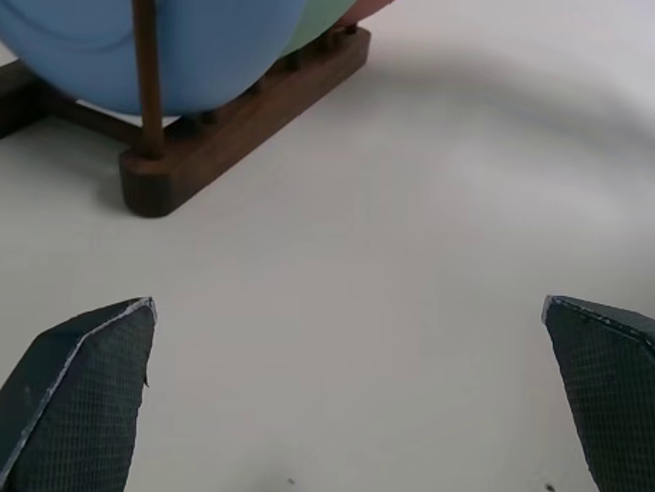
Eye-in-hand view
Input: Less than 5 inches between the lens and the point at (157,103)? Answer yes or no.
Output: No.
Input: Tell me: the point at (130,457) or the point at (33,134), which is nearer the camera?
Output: The point at (130,457).
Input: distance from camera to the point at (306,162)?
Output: 10.5 inches.
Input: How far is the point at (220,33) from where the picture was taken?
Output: 7.6 inches.
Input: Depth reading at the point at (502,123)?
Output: 12.8 inches.
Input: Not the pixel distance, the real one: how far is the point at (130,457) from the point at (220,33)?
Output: 6.0 inches.
